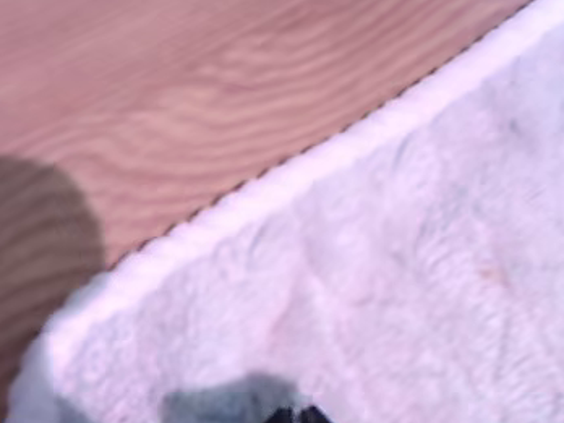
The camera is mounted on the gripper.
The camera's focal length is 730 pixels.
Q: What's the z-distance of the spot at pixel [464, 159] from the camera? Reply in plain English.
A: The spot at pixel [464, 159] appears at a camera distance of 0.177 m.
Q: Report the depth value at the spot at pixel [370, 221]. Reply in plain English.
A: The distance from the camera to the spot at pixel [370, 221] is 0.163 m.
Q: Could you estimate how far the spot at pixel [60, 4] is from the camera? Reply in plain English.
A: Judging by eye, the spot at pixel [60, 4] is 0.159 m from the camera.
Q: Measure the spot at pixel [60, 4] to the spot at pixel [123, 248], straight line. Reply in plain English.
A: distance from the spot at pixel [60, 4] to the spot at pixel [123, 248] is roughly 0.055 m
